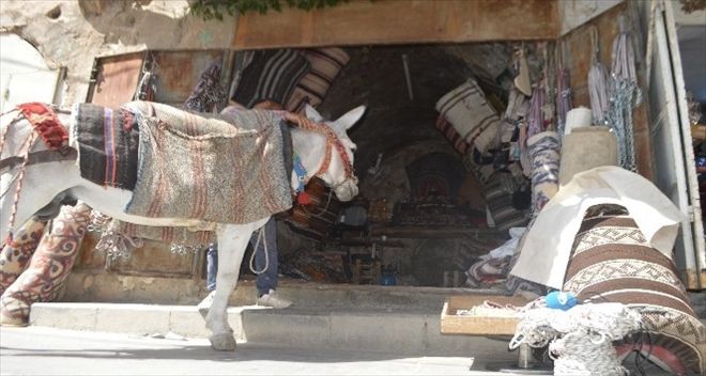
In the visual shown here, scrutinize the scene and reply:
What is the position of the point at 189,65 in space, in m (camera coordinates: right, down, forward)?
(-1.77, -1.33, 6.62)

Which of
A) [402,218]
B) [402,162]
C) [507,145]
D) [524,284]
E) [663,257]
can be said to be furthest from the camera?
[402,162]

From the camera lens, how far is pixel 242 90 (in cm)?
660

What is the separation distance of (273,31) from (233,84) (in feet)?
2.35

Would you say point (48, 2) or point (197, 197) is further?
point (48, 2)

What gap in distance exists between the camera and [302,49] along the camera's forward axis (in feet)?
22.2

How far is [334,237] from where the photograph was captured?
8789 mm

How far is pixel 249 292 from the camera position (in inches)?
214

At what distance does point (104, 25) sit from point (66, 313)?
352cm

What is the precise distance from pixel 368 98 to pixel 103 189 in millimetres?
5761

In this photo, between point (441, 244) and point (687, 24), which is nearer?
point (687, 24)

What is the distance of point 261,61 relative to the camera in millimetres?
6758

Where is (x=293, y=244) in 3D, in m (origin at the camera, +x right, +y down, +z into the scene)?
(-0.78, 0.74, 8.03)

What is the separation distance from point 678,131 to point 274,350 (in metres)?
3.26

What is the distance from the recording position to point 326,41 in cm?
642

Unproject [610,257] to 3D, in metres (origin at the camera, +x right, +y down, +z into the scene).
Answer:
(1.47, 0.40, 3.48)

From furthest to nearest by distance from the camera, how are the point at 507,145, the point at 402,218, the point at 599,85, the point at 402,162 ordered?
the point at 402,162 > the point at 402,218 > the point at 507,145 > the point at 599,85

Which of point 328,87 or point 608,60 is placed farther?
point 328,87

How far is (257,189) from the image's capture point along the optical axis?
4113mm

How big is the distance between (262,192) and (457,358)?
170 centimetres

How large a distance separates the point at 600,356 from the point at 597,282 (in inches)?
30.2

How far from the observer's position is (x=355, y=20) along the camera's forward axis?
640 centimetres

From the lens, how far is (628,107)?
5027mm
